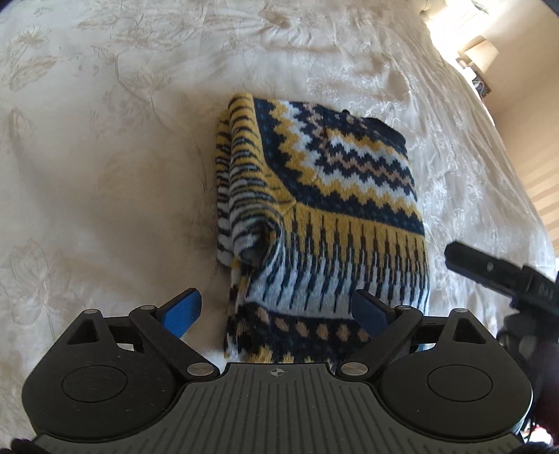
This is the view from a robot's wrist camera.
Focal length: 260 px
How much distance separates the camera from point (381, 155) in millimetres?
=> 251 mm
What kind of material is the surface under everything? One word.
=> Fabric
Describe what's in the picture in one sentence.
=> A folded navy, mustard and grey patterned knit garment lies on a pale cloth, with a black gripper in front of it.
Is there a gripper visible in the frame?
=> Yes, a black one at the bottom.
